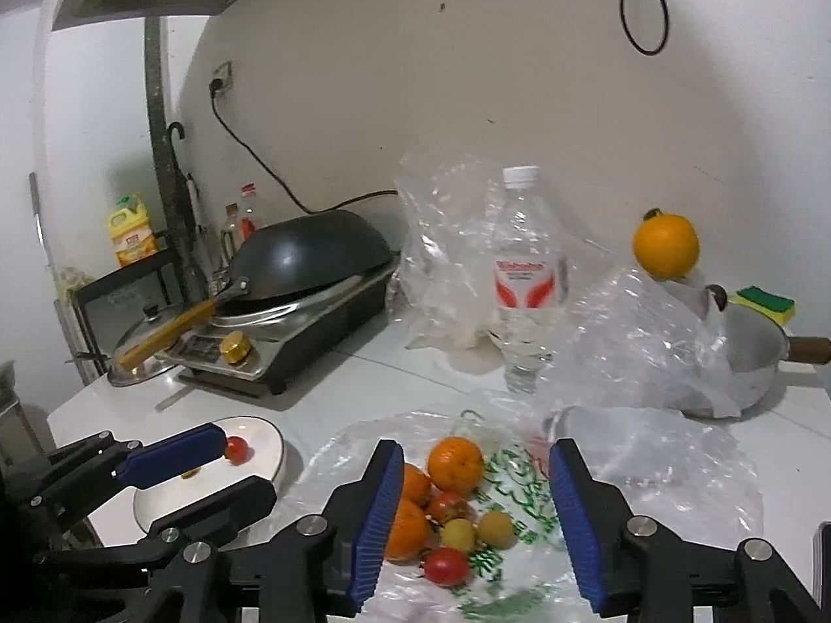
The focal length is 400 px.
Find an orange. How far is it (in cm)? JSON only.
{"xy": [454, 462], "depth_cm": 28.6}
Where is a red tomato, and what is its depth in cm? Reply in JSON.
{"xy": [447, 566], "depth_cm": 22.2}
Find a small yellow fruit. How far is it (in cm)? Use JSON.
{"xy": [494, 527], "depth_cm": 24.7}
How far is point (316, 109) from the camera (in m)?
0.706
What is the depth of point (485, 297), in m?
0.419
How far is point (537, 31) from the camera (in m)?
0.493
